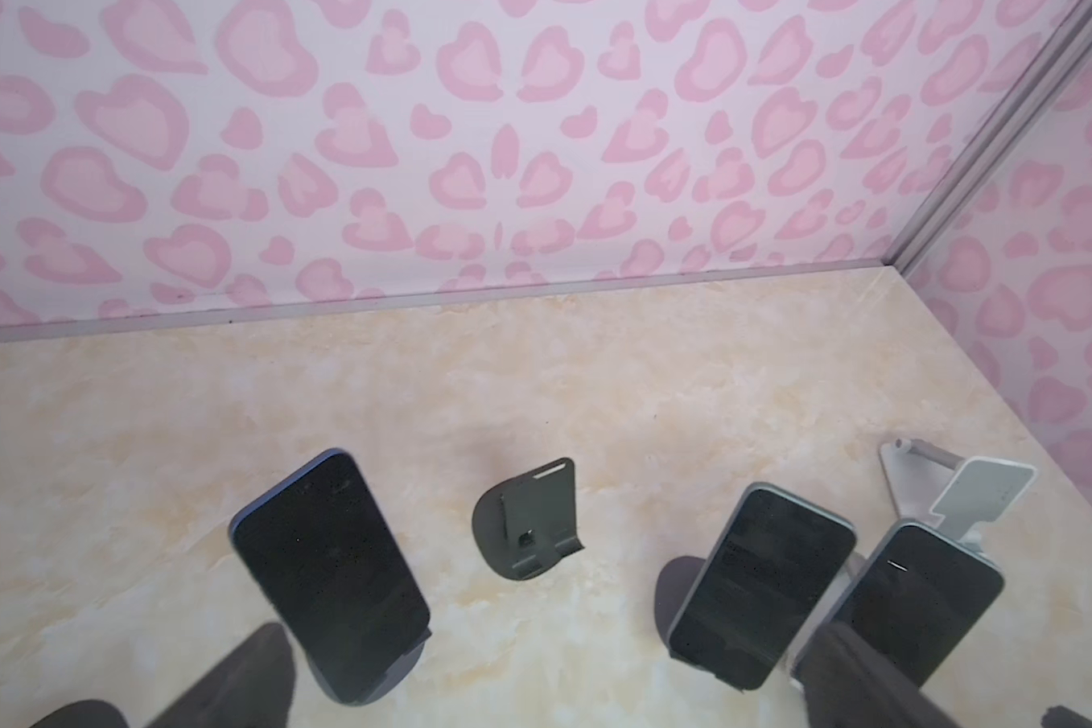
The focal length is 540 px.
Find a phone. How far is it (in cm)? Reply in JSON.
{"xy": [779, 556], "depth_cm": 35.1}
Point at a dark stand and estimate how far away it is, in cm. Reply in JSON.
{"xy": [527, 512], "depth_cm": 40.0}
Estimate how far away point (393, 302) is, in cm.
60.9
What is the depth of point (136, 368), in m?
0.509
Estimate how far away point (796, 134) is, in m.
0.602
